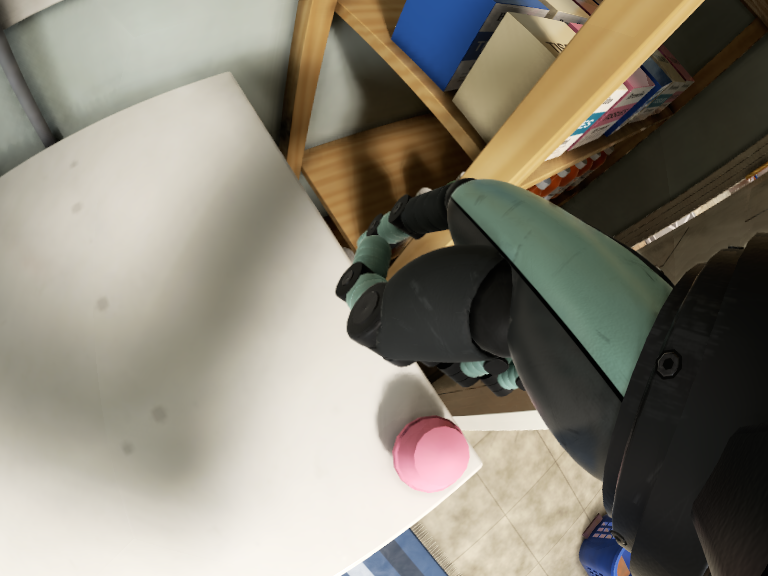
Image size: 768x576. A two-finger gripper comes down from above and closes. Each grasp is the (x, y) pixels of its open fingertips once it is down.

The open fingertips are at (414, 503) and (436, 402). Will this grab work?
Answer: Yes

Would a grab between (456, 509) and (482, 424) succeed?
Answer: No

